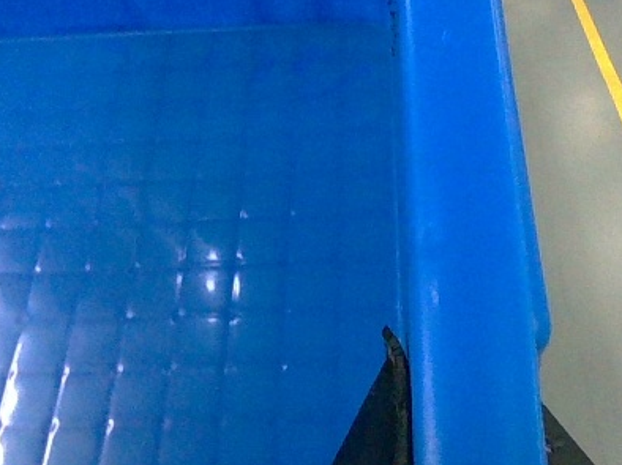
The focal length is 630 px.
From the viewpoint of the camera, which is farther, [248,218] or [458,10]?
[248,218]

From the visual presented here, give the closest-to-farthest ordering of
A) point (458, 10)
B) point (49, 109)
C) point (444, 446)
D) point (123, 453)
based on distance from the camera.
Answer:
point (444, 446)
point (458, 10)
point (123, 453)
point (49, 109)

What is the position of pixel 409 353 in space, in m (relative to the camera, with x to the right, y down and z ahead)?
(0.013, 0.016, 0.080)

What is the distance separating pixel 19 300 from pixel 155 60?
125mm

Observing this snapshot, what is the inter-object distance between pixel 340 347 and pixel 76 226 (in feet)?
0.42

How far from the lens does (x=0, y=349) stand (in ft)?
0.87

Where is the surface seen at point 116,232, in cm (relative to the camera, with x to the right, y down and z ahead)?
(-8.1, 0.0, 28.0)

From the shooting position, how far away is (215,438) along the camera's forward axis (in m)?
0.23

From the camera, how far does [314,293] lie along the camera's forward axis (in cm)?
25.2

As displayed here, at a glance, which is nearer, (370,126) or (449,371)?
(449,371)

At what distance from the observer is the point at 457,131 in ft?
0.29

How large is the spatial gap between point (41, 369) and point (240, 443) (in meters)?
0.09

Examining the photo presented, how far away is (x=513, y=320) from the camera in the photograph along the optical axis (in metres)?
0.08

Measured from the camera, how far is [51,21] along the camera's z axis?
32.3 centimetres

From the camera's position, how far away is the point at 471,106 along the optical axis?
3.58 inches

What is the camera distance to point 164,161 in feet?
0.95

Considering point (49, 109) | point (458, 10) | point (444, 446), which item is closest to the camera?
point (444, 446)

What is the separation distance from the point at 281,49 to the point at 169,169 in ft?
0.26

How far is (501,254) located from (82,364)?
0.21 meters

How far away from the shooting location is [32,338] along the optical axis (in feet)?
0.87

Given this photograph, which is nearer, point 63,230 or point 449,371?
point 449,371

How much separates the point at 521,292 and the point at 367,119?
210mm

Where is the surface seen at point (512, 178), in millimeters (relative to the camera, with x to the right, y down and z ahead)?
(28, -7, 85)
